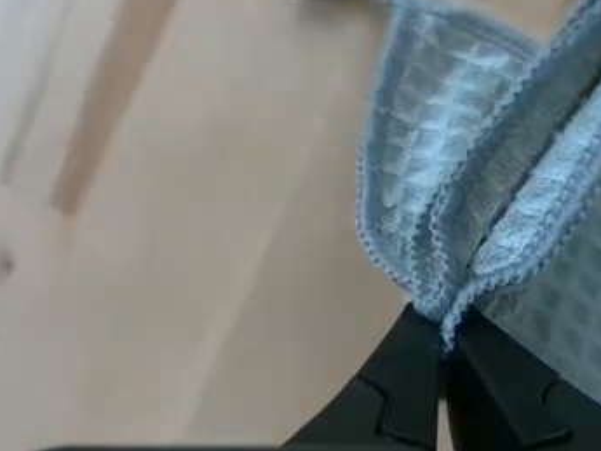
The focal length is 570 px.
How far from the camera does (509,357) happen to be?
0.077 metres

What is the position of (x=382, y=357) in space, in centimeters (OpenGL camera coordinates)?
(1.2, -1.9, -7.9)

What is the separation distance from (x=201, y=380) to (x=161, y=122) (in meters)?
0.066

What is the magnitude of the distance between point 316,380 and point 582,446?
0.096 metres

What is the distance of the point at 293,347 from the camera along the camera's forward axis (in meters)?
0.145

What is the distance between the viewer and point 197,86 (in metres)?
0.148

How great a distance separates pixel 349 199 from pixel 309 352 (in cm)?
4.1

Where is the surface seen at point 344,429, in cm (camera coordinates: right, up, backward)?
(0.5, -2.2, -6.1)

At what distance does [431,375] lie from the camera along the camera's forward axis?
0.074 meters

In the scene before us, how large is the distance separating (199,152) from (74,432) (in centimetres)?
7.9

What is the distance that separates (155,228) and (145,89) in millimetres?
35

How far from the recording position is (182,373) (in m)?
0.148

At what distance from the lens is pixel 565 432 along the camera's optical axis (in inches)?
2.22

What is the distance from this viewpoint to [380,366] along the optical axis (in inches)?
3.02

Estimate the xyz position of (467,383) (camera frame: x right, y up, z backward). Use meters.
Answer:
(0.024, -0.023, -0.077)

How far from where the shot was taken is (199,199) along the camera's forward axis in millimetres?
147

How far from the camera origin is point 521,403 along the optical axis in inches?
2.50
